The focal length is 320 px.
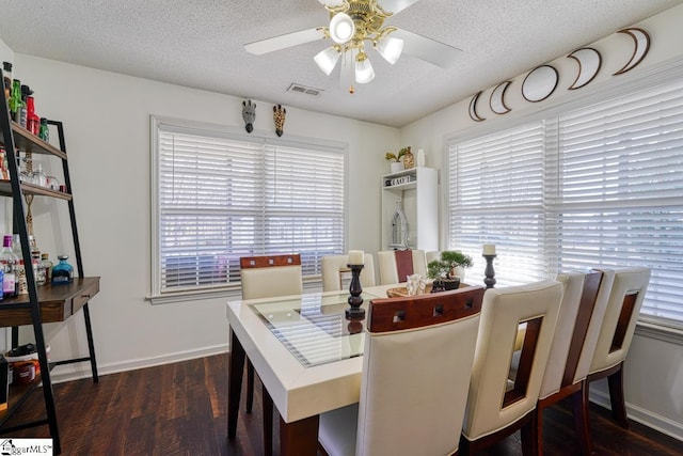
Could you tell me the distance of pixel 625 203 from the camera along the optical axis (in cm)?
210

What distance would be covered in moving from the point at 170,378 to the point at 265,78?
8.71 ft

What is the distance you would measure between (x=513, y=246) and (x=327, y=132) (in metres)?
2.30

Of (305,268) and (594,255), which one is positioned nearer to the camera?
(594,255)

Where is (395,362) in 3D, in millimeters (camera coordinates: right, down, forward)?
(152, 380, 890)

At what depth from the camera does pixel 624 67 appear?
210cm

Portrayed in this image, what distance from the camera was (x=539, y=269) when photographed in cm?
262

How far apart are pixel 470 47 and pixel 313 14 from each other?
1.16 m

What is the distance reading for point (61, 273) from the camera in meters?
2.26

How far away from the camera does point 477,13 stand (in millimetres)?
1914

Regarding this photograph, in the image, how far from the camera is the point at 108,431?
1.89m

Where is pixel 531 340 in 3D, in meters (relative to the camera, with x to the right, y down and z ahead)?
(0.81, 0.48, 1.35)

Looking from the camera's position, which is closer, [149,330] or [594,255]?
[594,255]

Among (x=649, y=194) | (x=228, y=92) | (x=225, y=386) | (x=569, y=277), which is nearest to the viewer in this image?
(x=569, y=277)

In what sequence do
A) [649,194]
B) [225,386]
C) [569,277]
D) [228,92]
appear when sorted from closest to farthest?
[569,277] → [649,194] → [225,386] → [228,92]

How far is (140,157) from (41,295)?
1.37 m

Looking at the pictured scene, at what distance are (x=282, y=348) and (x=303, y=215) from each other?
95.2 inches

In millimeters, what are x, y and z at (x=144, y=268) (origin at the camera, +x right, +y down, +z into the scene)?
(-1755, 361, 2811)

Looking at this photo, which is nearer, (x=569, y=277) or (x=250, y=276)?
(x=569, y=277)

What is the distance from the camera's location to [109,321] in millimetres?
2680

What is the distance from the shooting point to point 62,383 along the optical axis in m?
2.48

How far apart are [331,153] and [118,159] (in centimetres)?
208

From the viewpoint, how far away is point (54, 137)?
2.50 m
